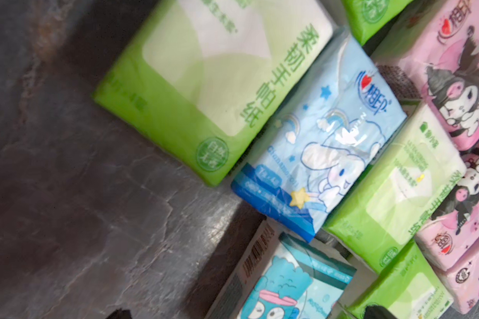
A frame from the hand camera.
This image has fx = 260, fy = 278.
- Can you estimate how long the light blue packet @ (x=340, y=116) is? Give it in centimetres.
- I'd put the light blue packet @ (x=340, y=116) at 7.2 cm.
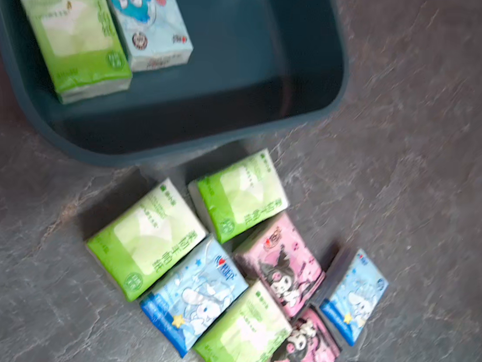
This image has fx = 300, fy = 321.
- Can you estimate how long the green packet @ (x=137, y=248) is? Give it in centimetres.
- I'd put the green packet @ (x=137, y=248) at 7.1 cm.
